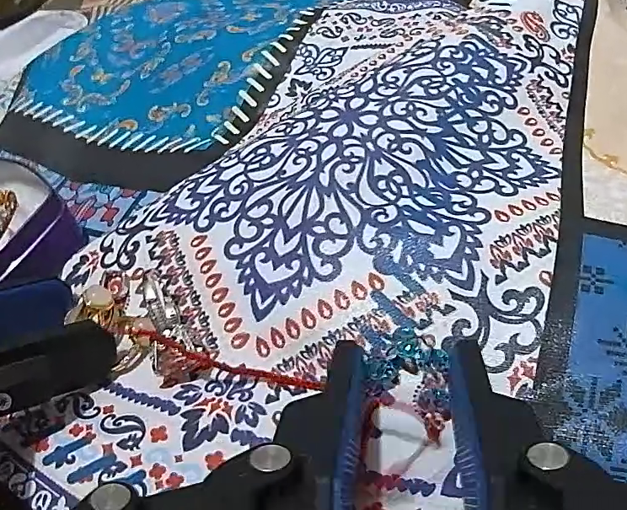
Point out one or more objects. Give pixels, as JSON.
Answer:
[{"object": "red cord necklace", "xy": [238, 370]}]

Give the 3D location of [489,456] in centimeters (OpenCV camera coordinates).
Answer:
(2.7, 3.3, 7.7)

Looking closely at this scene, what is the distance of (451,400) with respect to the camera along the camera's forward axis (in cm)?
10.2

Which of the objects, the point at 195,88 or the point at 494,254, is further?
the point at 195,88

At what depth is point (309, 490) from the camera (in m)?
0.076

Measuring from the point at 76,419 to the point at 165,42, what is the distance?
27.6cm

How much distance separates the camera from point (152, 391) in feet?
0.438

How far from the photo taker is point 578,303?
0.119 meters

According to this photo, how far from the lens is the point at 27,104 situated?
0.995ft

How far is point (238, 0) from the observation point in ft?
1.231

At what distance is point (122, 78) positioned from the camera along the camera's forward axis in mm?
318

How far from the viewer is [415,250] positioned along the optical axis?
139 mm

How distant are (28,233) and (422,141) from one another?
16.5cm

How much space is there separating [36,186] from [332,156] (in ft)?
0.487

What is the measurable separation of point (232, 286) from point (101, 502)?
84 millimetres

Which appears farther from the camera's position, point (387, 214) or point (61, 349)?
point (387, 214)

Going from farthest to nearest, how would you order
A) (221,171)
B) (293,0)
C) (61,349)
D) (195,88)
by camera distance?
(293,0) > (195,88) > (221,171) > (61,349)

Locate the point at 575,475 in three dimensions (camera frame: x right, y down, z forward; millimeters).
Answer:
(39, 35, 68)
